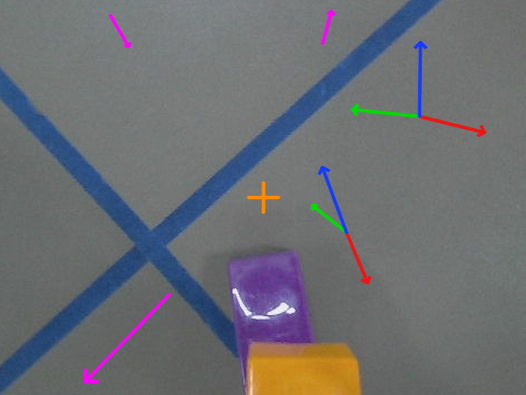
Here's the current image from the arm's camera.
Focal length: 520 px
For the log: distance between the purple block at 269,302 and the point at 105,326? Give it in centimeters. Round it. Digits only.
8
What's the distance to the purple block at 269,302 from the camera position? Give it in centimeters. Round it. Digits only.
23
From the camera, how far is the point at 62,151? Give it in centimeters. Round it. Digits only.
24
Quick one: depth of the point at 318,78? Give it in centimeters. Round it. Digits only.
25
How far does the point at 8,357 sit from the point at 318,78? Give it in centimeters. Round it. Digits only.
20
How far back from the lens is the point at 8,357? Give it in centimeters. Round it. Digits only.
24
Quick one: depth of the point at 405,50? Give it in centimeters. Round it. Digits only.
25
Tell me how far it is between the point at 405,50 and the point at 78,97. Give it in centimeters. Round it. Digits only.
16
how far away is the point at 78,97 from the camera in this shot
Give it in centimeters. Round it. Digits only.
24
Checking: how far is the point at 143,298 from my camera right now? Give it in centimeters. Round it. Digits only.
24
